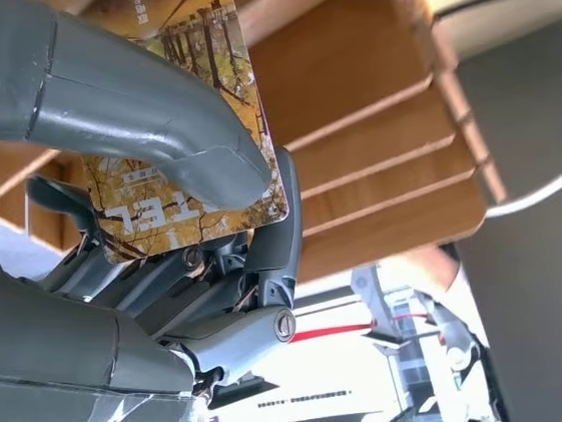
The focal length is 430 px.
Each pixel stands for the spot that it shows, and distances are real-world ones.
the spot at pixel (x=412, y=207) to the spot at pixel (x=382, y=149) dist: 4.9 centimetres
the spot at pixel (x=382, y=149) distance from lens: 19.0 centimetres
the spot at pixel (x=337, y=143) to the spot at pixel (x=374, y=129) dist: 1.8 centimetres
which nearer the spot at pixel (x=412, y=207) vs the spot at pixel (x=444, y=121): The spot at pixel (x=444, y=121)
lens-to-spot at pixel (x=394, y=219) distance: 23.0 centimetres
